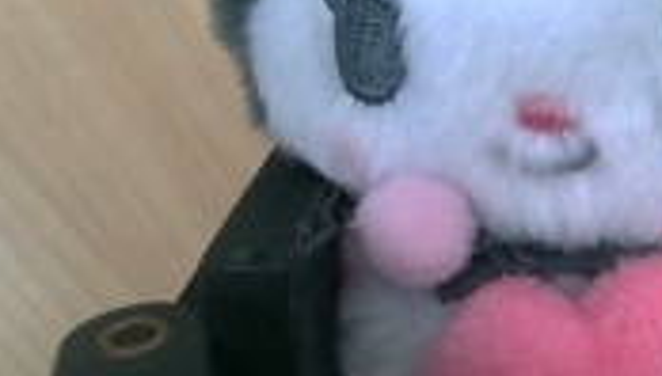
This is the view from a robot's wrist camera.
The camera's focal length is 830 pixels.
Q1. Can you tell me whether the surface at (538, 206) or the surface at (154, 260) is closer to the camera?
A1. surface at (538, 206)

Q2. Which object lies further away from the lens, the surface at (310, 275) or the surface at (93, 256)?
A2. surface at (93, 256)

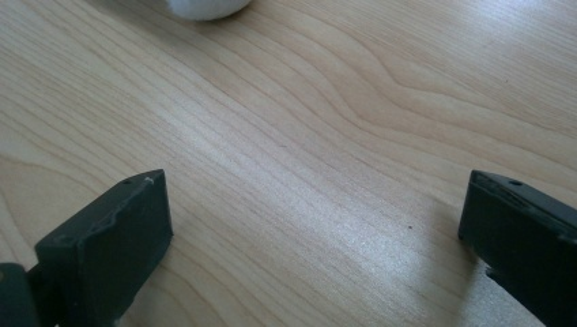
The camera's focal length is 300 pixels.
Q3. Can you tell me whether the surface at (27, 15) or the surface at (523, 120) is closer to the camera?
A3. surface at (523, 120)

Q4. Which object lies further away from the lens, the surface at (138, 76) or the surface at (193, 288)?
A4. surface at (138, 76)

